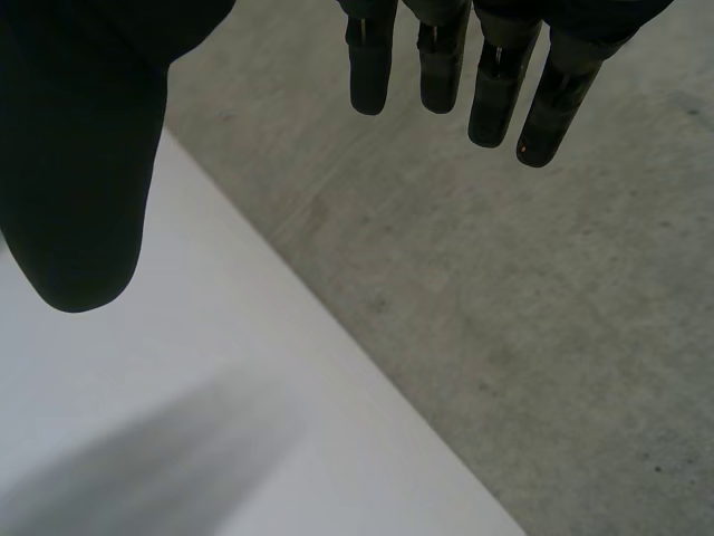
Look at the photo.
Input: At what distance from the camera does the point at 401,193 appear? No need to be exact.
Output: 69 cm
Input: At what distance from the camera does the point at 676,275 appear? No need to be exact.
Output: 58 cm
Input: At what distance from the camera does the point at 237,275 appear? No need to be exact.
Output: 62 cm
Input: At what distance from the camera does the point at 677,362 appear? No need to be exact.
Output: 59 cm
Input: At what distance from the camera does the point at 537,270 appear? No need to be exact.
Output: 63 cm
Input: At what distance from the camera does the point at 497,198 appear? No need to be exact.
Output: 64 cm
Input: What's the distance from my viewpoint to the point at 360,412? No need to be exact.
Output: 61 cm
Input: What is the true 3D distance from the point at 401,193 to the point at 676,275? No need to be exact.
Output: 39 cm
